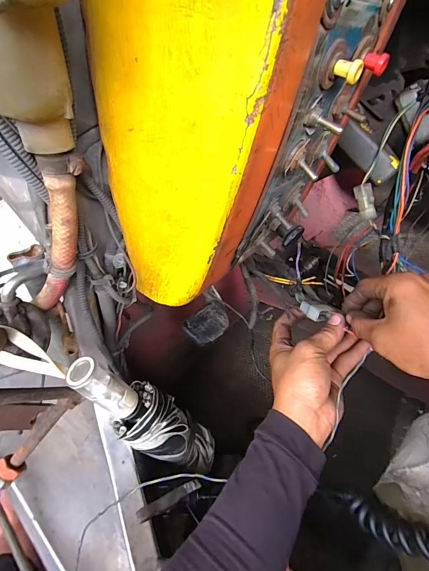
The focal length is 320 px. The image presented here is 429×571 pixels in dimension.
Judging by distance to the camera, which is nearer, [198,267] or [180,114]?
[180,114]

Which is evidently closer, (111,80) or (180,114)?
(180,114)

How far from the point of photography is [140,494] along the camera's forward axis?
13.06 inches

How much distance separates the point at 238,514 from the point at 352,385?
1.959 ft

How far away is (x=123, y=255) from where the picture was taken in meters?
0.32

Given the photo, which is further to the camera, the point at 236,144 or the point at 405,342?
the point at 405,342

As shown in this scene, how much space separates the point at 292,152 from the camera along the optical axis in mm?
221

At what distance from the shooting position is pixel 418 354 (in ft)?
0.81

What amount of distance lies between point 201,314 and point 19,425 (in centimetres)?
30.1

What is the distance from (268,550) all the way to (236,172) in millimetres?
272

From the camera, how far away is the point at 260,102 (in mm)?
156

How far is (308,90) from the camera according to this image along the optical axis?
188mm

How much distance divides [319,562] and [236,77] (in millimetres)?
625

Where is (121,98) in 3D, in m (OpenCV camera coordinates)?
(-0.063, -0.127, 0.212)

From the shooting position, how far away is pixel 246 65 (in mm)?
149

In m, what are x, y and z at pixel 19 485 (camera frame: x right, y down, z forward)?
(-0.342, 0.351, 0.564)

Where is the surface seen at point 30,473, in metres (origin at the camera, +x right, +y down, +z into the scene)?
(-0.333, 0.340, 0.581)

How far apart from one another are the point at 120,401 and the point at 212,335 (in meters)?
0.25

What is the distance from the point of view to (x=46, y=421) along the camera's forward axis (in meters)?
0.42

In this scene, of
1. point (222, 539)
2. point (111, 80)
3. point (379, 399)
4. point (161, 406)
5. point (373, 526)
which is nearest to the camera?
point (111, 80)

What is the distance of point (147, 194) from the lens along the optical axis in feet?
0.80

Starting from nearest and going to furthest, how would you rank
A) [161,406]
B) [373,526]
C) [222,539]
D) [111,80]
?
[111,80] < [222,539] < [373,526] < [161,406]
